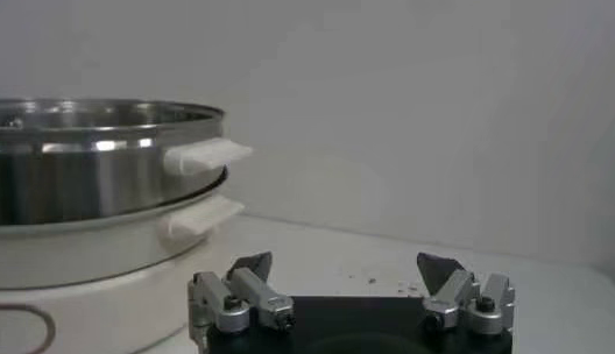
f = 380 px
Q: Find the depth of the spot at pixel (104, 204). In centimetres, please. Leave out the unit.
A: 31.5
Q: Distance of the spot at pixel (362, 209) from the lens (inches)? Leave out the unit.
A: 26.0
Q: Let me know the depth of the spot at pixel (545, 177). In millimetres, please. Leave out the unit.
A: 554
